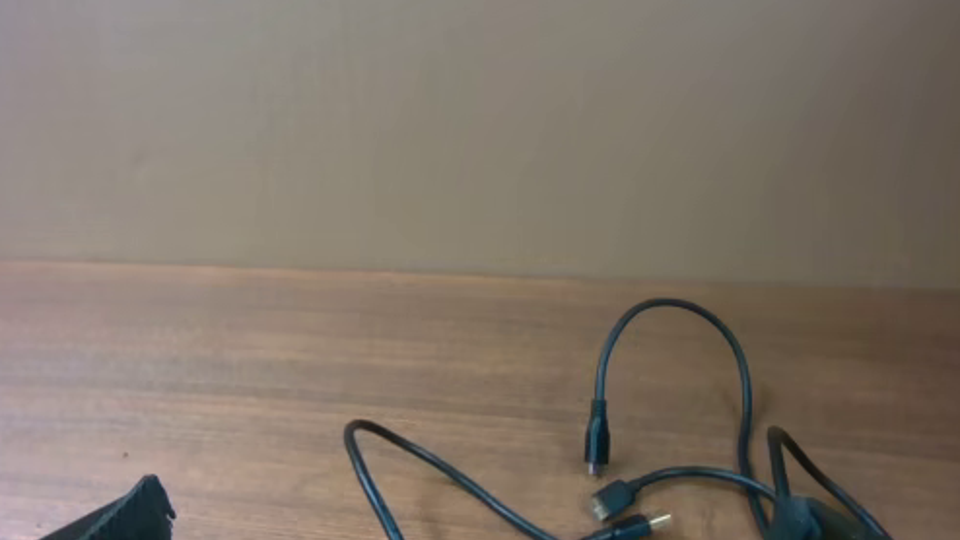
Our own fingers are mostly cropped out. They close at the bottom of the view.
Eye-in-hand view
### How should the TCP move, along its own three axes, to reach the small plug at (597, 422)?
right 7.0 cm, down 15.6 cm, forward 24.1 cm

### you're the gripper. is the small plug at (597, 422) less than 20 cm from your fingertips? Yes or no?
no

